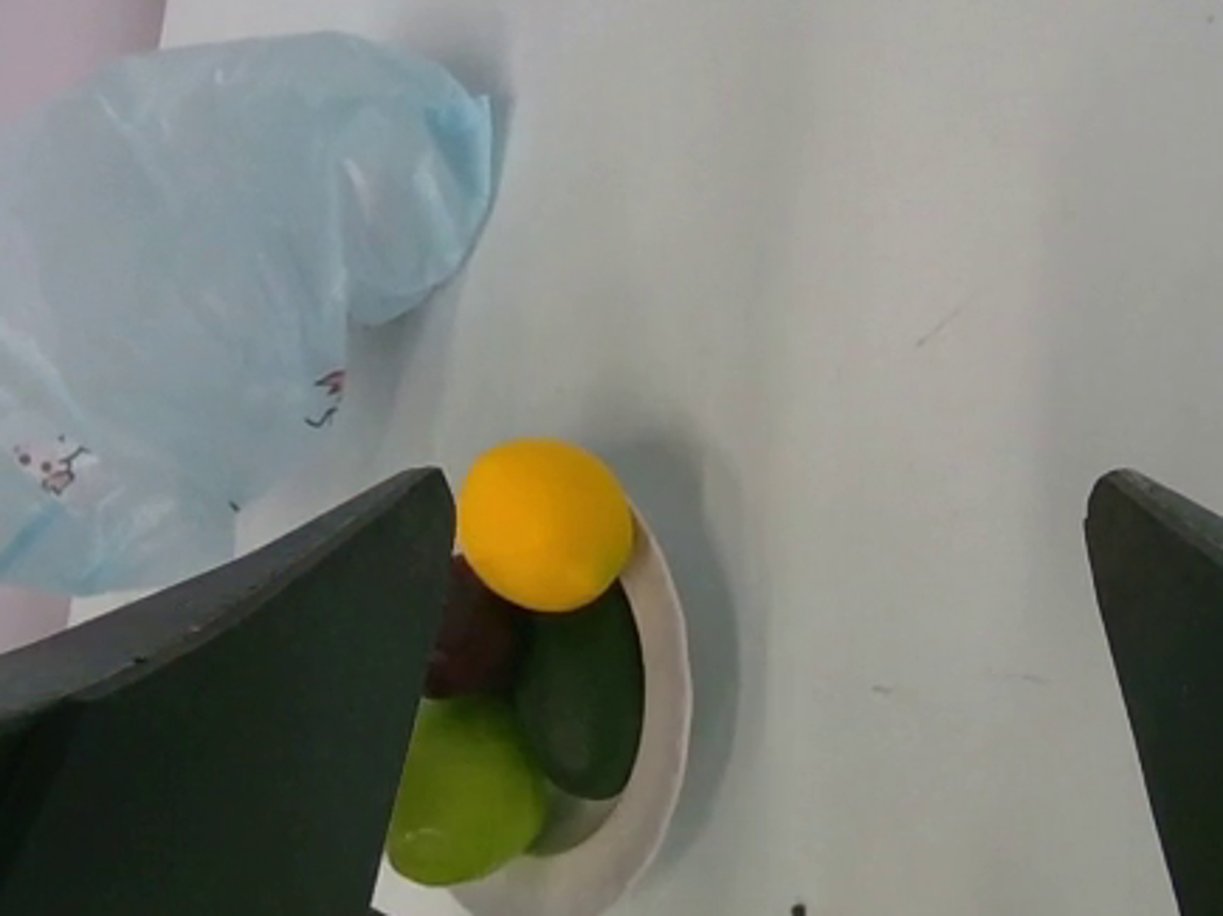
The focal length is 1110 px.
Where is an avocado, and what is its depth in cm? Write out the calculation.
Pixel: (581, 694)
Edges: (517, 690), (643, 690)
Size in pixels = 643 - 517 = 126 px
True size ~ 5.4 cm
Distance = focal length * true size / size in pixels = 1110 * 5.4 / 126 = 47.6 cm
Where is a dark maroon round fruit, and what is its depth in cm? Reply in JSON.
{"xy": [474, 655], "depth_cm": 44.7}
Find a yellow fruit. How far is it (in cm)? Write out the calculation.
Pixel: (545, 511)
Edges: (545, 441), (545, 610)
Size in pixels = 610 - 441 = 169 px
True size ~ 6.7 cm
Distance = focal length * true size / size in pixels = 1110 * 6.7 / 169 = 44.0 cm
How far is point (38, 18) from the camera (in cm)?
98.3
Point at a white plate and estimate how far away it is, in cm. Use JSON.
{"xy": [593, 849], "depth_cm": 46.2}
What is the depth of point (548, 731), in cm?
45.1
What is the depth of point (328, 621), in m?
0.11
